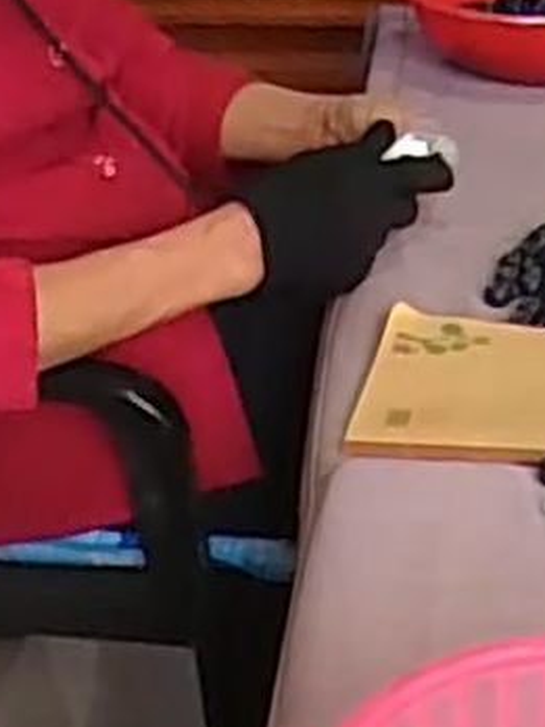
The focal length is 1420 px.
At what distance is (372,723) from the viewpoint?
410 mm

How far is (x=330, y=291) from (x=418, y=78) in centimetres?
42.4

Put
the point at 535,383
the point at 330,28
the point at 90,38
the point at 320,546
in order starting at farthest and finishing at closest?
the point at 330,28 > the point at 90,38 > the point at 535,383 > the point at 320,546

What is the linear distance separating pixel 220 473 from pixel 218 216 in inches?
7.03

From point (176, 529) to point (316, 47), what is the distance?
1.273 meters

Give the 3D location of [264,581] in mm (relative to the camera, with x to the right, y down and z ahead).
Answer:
(-5, 142, 924)

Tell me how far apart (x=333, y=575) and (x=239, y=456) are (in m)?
0.345

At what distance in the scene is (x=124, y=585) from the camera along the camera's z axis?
954mm

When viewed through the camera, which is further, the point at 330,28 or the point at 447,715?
the point at 330,28

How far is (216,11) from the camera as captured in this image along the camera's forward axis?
2.043 metres

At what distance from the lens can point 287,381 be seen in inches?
35.86

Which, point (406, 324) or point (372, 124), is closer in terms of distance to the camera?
point (406, 324)

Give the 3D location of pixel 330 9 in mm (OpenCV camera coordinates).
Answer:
(80, -476, 1936)

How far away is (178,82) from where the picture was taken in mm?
1072

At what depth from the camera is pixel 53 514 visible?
3.041ft

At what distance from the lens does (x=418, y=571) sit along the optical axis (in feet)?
1.894

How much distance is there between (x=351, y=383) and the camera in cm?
72.7

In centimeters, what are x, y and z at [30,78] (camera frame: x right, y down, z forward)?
(-14.8, -17.5, 89.6)

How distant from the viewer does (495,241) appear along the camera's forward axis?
0.896 m

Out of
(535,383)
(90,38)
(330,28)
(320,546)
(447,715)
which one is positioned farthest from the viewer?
(330,28)

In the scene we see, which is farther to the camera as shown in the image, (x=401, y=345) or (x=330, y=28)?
(x=330, y=28)

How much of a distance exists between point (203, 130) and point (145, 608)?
0.360m

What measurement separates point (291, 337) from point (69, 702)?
2.335 ft
